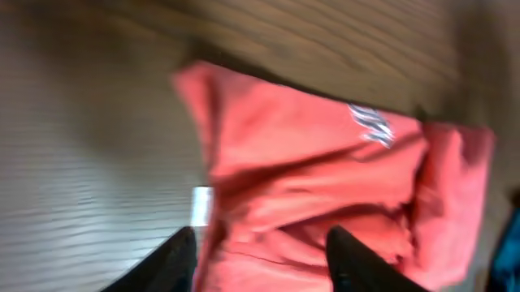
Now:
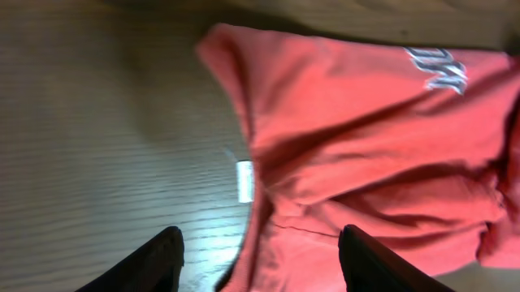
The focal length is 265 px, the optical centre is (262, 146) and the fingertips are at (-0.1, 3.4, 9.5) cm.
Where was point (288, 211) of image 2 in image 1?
[240, 237]
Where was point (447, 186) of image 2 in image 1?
[371, 223]
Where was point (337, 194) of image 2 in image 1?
[284, 224]
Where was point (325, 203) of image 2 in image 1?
[272, 232]
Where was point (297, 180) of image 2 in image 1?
[251, 209]
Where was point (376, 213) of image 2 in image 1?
[314, 243]
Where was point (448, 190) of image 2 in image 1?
[371, 226]
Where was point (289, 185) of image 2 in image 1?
[244, 213]
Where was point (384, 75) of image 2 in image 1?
[331, 124]
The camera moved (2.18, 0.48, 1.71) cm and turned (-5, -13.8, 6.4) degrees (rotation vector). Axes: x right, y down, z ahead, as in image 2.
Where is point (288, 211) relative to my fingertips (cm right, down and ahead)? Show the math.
In image 1: (240, 237)
Lens distortion: small
With the camera's turn undone = (240, 237) rotated by (5, 13.8, -6.4) degrees = (313, 211)
Shift in x = 313 − 288 = 25 px
Pixels from centre = 313 − 262 = 51 px
Depth = (focal length × move right − pixels from centre × move ahead) ÷ shift = (265 × 2.18 − 51 × 1.71) ÷ 25 = (577.7 − 87.21) ÷ 25 = 490.49 ÷ 25 = 19.6 cm
Right of the camera = (x − centre x) × depth ÷ focal length = (288 − 262) × 19.6 ÷ 265 = 1.9 cm
Down from the camera = (y − centre y) × depth ÷ focal length = (211 − 146) × 19.6 ÷ 265 = 4.8 cm
Offset = (right, down, depth) − fingertips = (1.9, 4.8, 19.6) − (-0.1, 3.4, 9.5) = (2.0, 1.4, 10.1) cm
Between the fingers? no
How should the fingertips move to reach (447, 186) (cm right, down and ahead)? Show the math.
In image 1: (371, 223)
Lens distortion: small, but the point shifts too little to triangulate reliably
Depth ≈ 23.6 cm
Right of the camera ≈ 16.7 cm
Down from the camera ≈ 3.7 cm
Offset = (right, down, depth) − fingertips = (16.7, 3.7, 23.6) − (-0.1, 3.4, 9.5) = (16.8, 0.3, 14.1) cm
Between the fingers? no
